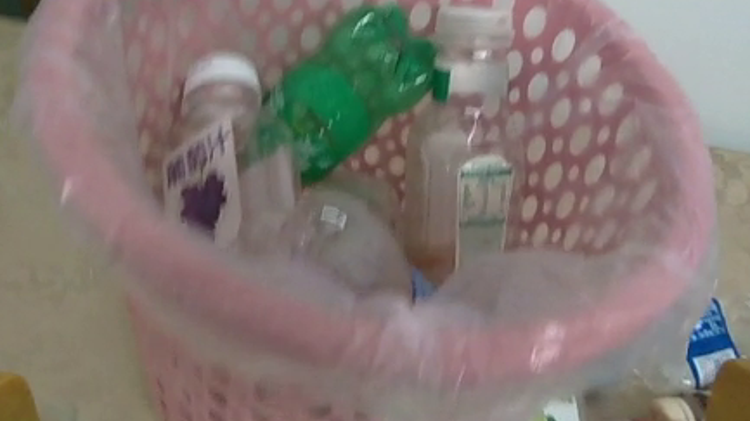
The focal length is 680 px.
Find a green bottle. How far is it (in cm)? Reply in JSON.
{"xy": [369, 75], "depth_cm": 35.7}
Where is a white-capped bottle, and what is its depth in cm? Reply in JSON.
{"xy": [465, 179], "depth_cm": 35.3}
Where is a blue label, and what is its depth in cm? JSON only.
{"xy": [711, 345], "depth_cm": 47.9}
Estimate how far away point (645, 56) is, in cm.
31.9
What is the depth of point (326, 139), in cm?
37.4
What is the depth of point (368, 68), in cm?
35.7
